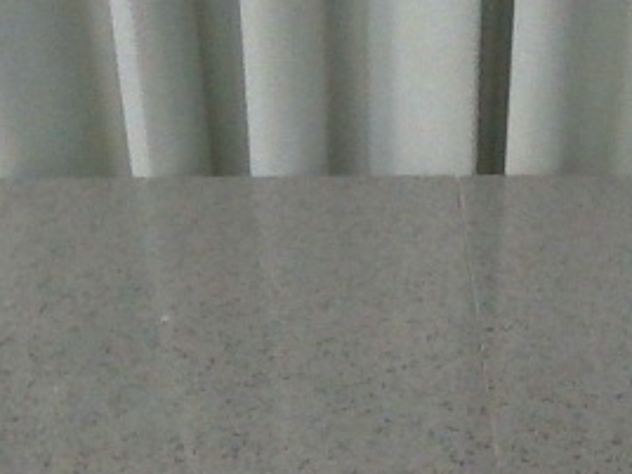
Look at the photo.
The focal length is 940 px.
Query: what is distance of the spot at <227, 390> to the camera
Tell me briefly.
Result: 42.2 centimeters, roughly.
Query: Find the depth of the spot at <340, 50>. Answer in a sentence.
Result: Its depth is about 66.3 centimeters.
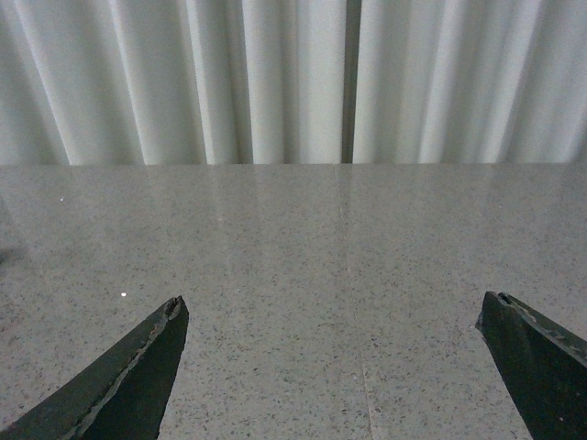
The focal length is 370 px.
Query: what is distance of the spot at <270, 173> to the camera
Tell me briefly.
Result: 61.9 centimeters, roughly.
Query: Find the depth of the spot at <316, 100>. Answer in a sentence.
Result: Its depth is about 61.2 centimeters.
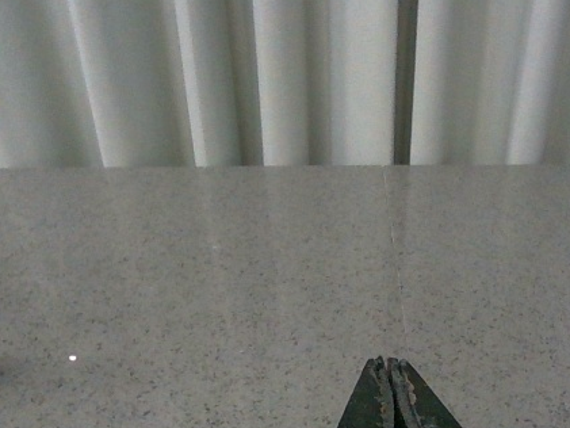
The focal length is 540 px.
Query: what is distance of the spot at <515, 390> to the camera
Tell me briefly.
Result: 31.0 centimeters, roughly.
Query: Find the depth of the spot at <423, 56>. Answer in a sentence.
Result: Its depth is about 60.1 centimeters.
